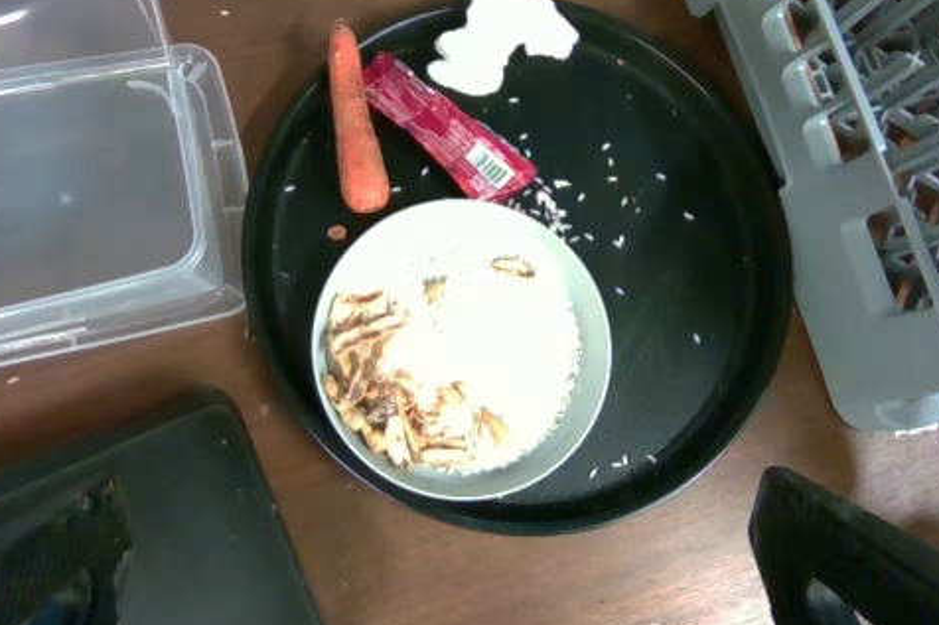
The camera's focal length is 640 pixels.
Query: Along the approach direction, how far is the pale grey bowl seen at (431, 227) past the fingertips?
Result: about 31.8 cm
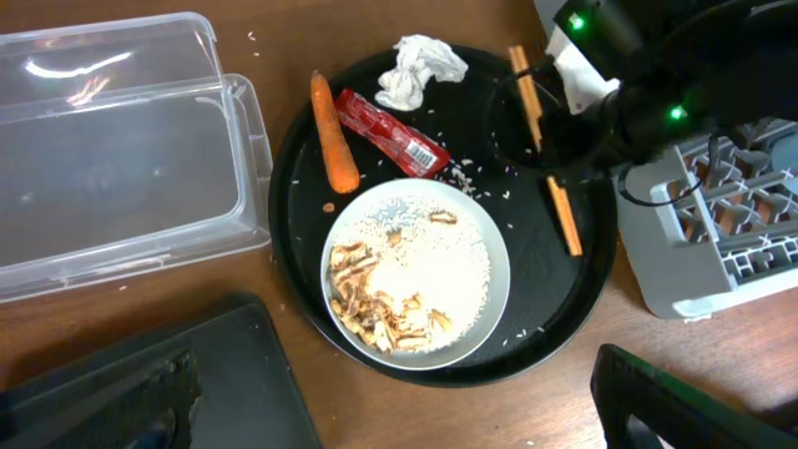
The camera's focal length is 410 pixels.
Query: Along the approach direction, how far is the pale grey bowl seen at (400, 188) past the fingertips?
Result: about 32.0 cm
